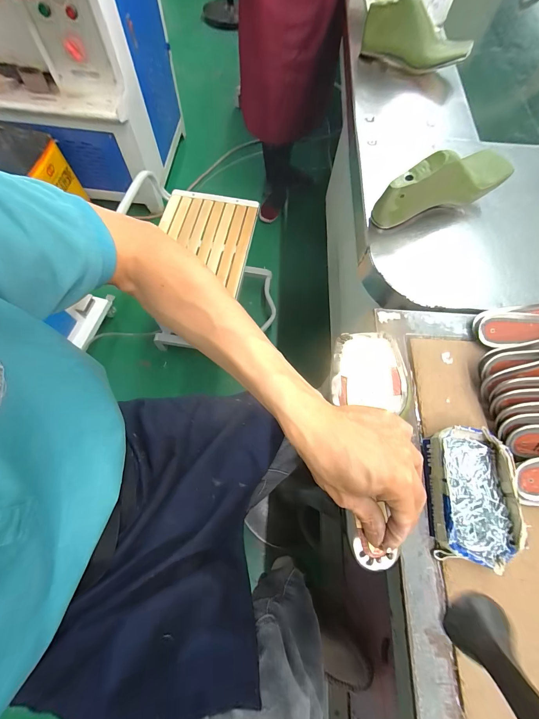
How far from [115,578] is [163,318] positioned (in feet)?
1.017

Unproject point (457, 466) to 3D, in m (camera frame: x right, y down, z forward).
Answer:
(0.210, 0.121, 0.325)

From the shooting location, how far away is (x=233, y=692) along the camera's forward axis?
0.861 ft

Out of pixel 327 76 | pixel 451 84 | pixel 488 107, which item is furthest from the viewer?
pixel 488 107

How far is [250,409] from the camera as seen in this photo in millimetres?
531

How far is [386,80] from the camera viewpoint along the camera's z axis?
27.23 inches

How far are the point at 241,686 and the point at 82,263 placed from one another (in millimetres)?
389

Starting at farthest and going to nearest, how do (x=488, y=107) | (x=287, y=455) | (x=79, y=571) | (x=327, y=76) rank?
(x=488, y=107), (x=327, y=76), (x=287, y=455), (x=79, y=571)

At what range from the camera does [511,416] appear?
1.083 ft

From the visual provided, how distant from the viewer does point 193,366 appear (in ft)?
3.883

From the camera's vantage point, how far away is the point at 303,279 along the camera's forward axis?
1.501m

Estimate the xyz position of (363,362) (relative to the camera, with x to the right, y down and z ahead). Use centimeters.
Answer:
(10.0, 0.3, 30.8)

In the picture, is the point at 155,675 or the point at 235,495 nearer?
the point at 155,675

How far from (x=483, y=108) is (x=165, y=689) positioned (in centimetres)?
205.6

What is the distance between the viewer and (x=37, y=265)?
199 mm

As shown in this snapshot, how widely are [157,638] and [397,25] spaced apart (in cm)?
109.4

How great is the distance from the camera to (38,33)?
2.965ft

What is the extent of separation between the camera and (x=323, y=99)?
1.058 m

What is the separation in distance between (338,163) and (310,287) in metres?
0.536

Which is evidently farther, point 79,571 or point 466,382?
point 466,382

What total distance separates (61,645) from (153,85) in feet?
5.970

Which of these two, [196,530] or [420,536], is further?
[196,530]

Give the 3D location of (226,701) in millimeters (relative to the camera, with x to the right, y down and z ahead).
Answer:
(-38, 301, 257)
